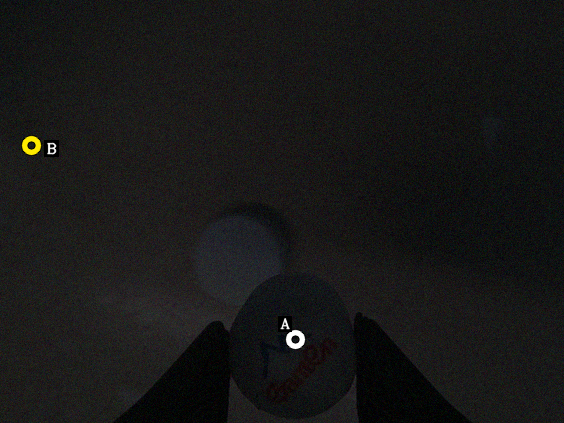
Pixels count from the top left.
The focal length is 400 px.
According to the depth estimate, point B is 7.7 inches from the camera.
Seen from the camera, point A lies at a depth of 3.6 inches.
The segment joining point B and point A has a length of 6.9 inches.
